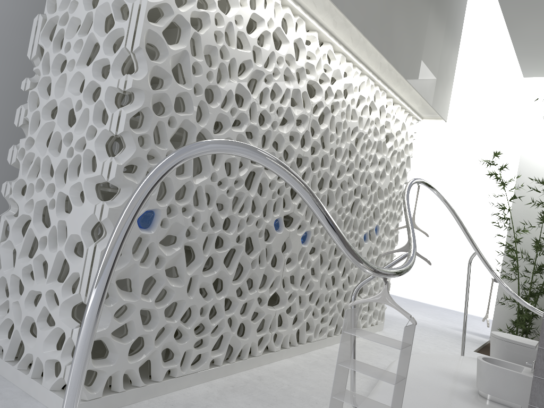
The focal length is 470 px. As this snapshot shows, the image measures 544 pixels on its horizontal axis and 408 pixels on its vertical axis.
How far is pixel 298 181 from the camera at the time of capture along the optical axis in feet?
6.67

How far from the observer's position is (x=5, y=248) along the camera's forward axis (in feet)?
11.0

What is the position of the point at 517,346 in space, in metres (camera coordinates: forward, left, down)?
(4.42, -2.31, 1.33)

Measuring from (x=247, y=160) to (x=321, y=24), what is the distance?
60.2 inches

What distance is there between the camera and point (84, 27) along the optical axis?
3129 mm

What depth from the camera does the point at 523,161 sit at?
762 cm

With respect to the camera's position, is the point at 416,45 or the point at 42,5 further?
the point at 416,45

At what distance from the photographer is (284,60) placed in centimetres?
397

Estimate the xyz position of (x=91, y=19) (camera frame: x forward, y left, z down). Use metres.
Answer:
(3.13, 1.20, -1.22)

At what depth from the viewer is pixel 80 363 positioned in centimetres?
172

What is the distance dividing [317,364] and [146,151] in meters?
2.86

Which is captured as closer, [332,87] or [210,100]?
[210,100]

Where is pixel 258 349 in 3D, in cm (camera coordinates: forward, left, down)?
(429, 12, 133)

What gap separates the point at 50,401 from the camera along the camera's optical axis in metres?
2.83

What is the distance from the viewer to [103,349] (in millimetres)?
3727

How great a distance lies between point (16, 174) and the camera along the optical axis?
14.8 feet

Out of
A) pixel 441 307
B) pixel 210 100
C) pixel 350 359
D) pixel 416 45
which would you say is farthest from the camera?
pixel 441 307

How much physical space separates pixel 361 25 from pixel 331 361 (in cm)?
327

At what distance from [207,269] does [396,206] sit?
384 cm

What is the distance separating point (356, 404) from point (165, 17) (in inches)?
102

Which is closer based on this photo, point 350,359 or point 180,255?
point 350,359

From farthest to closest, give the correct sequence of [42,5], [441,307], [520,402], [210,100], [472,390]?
[441,307] → [42,5] → [472,390] → [520,402] → [210,100]

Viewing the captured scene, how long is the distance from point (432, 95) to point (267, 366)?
394cm
